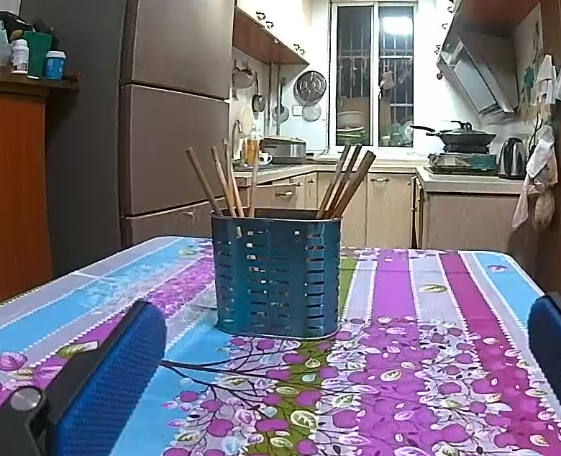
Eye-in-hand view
Q1. Camera-to-point at 140,83 range?
A1. about 1.10 metres

Q2. the point at 193,49 further than 1.9 metres from cam
(yes/no)
A2. no

Q3. I want to know how far the point at 423,180 is from the camera.
A3. about 1.89 metres

Q4. the depth at the point at 519,204?
A4. about 1.60 metres

Q5. what is distance of the point at 65,8 to the camera
A5. about 1.15 metres

